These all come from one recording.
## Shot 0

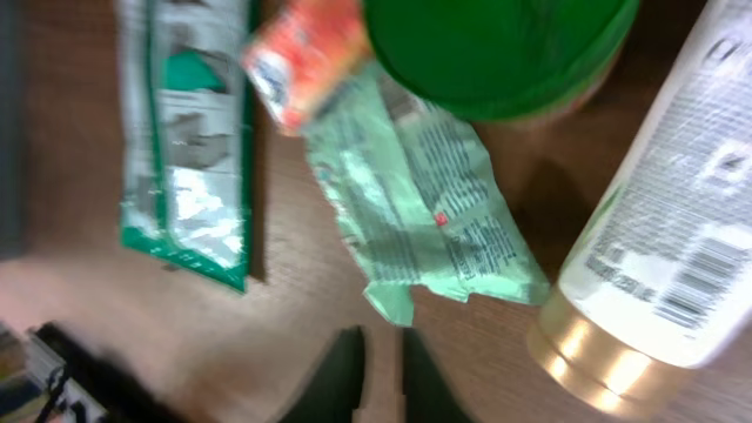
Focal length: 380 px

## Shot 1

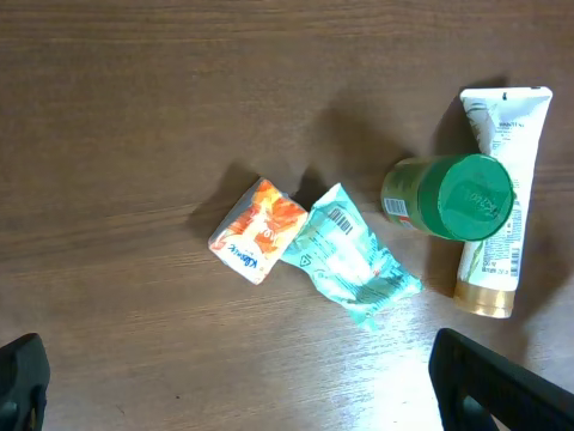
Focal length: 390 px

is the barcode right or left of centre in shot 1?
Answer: right
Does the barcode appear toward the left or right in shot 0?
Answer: right
